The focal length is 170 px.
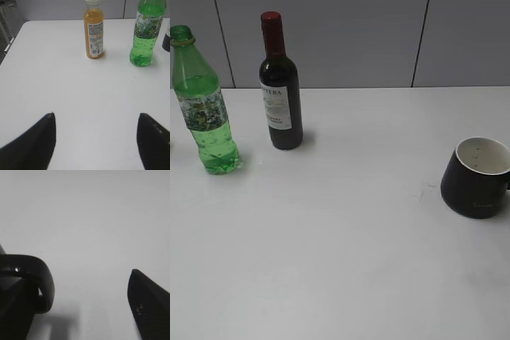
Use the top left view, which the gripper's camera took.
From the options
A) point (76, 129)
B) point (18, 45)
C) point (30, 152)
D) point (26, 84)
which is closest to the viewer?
point (30, 152)

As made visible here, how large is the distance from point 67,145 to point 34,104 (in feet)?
0.43

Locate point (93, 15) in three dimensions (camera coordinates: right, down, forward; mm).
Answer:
(22, -169, 418)

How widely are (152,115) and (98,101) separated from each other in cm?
12.3

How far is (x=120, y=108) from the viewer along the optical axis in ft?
1.32

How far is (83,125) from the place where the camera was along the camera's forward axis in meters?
0.38

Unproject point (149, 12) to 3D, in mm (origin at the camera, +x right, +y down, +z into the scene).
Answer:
(138, -155, 362)

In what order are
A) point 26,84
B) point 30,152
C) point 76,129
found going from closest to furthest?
point 30,152 < point 76,129 < point 26,84

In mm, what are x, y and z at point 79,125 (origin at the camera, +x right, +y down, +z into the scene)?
(-12, 88, 378)

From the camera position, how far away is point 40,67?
19.95 inches

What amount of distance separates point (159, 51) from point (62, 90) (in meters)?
0.32

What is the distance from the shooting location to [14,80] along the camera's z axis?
474mm

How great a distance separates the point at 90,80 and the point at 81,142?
0.17 meters

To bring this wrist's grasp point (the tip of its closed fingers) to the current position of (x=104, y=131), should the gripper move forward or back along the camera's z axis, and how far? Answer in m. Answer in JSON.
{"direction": "forward", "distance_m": 0.246}

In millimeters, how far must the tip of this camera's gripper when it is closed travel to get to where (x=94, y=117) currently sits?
272

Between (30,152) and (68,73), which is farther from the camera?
(68,73)

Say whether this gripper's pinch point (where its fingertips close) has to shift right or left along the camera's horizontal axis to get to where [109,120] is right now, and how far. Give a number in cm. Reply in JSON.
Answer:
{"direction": "right", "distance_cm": 4.6}

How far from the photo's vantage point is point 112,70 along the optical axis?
48.5cm

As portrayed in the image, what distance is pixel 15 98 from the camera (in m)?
0.43

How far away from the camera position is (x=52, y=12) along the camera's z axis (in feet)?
2.15

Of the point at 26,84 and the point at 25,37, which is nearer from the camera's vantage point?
the point at 26,84

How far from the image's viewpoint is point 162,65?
48.6 centimetres

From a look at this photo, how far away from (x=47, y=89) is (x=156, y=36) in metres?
0.30

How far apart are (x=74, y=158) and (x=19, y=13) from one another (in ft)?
1.95

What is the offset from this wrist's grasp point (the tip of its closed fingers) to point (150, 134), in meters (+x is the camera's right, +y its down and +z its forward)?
(0.029, -0.002, -0.025)

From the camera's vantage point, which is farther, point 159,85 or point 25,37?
point 25,37

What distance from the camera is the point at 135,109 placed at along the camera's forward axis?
1.301ft
